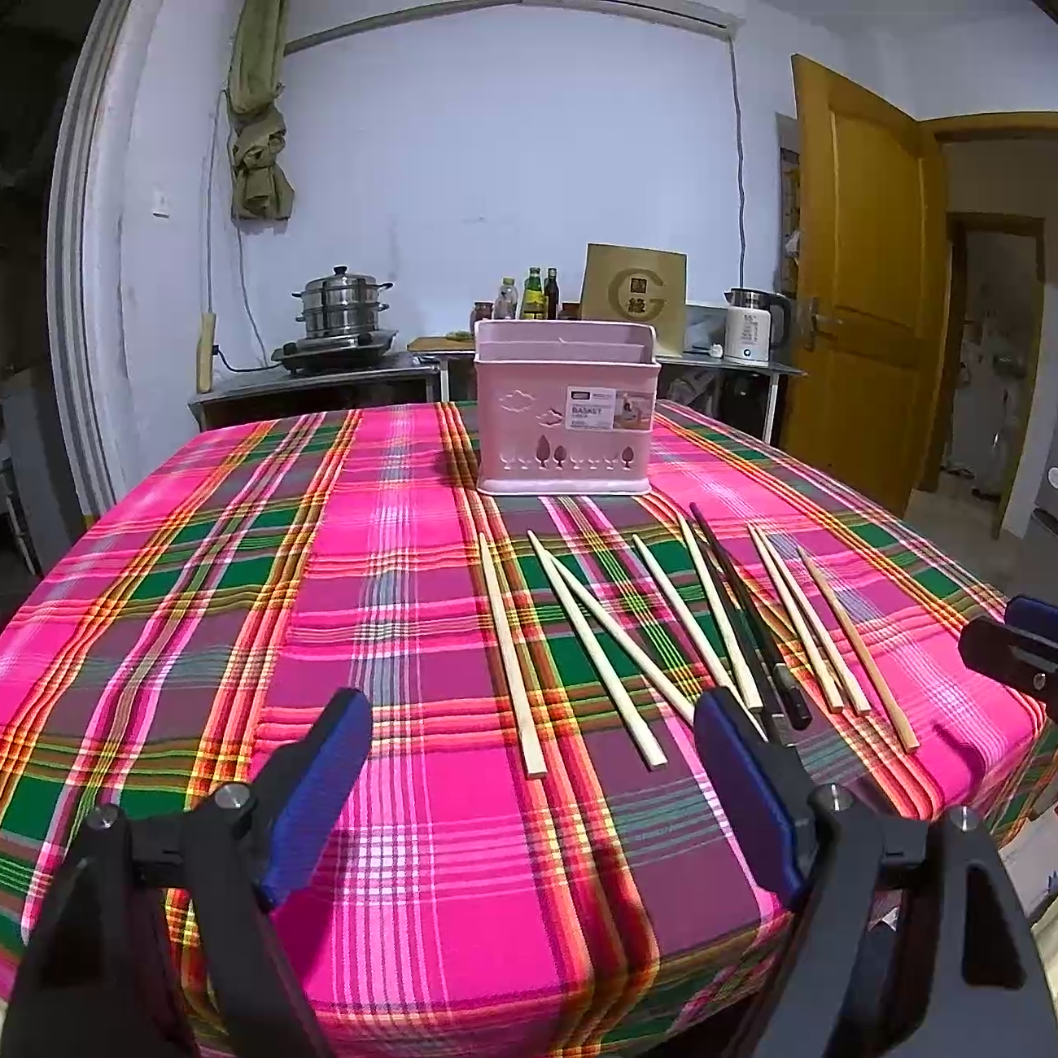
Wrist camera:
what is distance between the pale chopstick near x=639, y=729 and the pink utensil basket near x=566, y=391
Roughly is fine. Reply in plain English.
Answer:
The distance separating the pale chopstick near x=639, y=729 and the pink utensil basket near x=566, y=391 is roughly 26 cm.
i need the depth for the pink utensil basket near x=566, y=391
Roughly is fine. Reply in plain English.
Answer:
The camera is separated from the pink utensil basket near x=566, y=391 by 37 cm.
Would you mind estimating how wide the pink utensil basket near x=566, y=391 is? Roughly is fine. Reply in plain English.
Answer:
The pink utensil basket near x=566, y=391 is roughly 14 cm across.
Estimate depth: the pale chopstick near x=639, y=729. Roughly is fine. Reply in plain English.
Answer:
As far as I can tell, the pale chopstick near x=639, y=729 is 19 cm from the camera.
